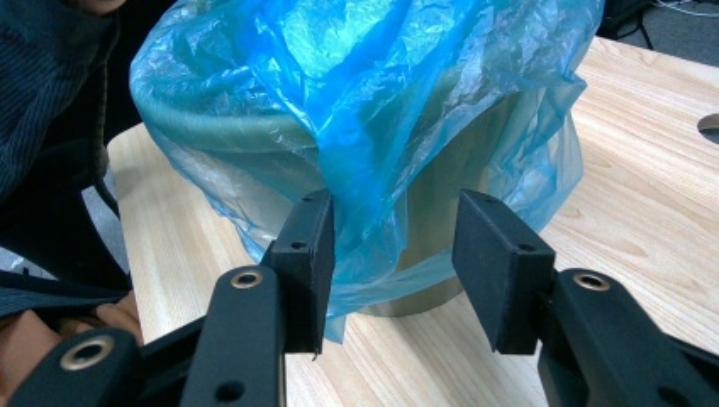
which one closer to camera, the spot at pixel (692, 265) or the spot at pixel (519, 278)? the spot at pixel (519, 278)
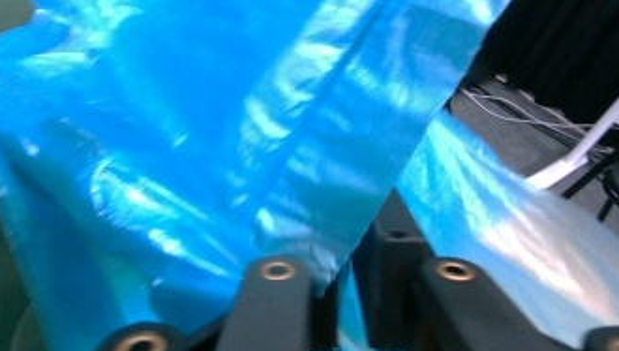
which one closer to camera, the spot at pixel (377, 186) or the spot at pixel (578, 137)? the spot at pixel (377, 186)
